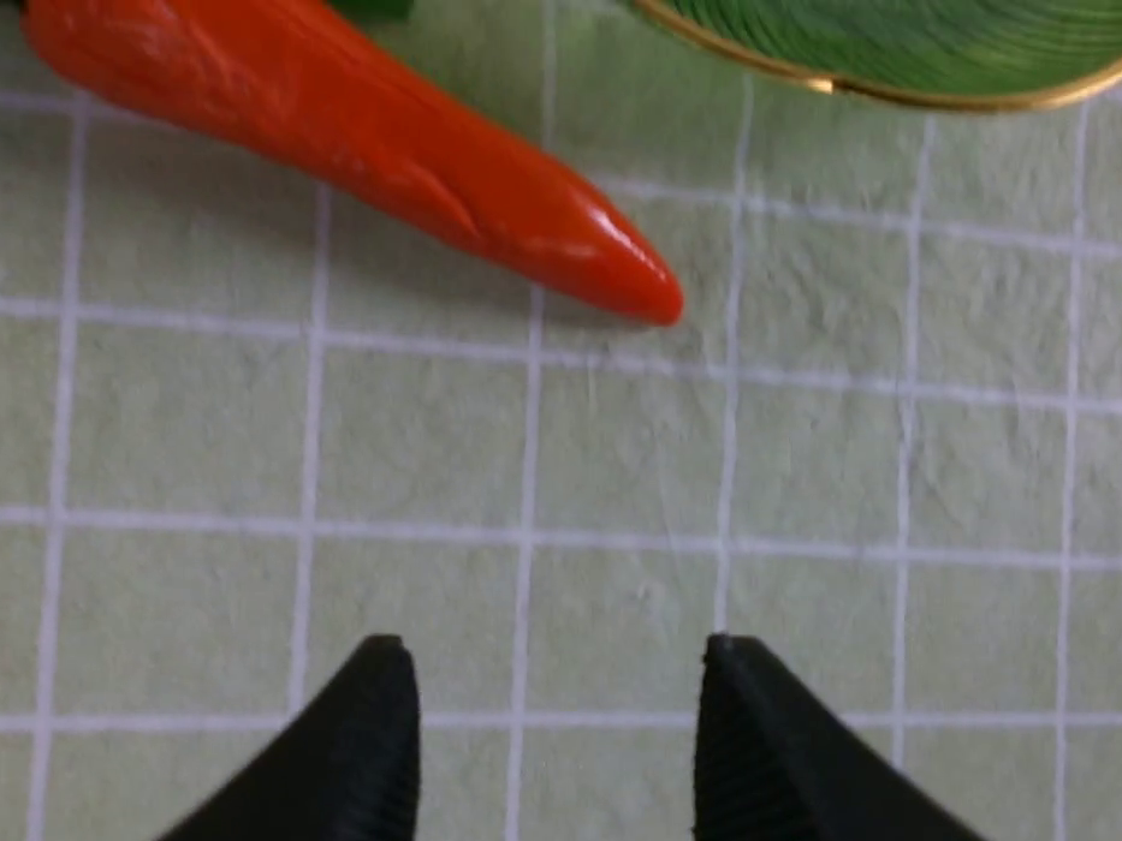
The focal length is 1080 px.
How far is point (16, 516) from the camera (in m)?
0.210
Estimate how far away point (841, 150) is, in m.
0.264
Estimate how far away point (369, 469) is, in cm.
23.0
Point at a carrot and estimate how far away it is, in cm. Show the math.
Position in the image: (253, 70)
Opposite edges: (340, 189), (396, 59)
Span in pixels = √((396 − 340)² + (189 − 59)²) = 142 px
Actual span ≈ 2.7 cm
Depth = focal length × actual span ÷ span in pixels = 1080 × 2.7 ÷ 142 = 20.5 cm
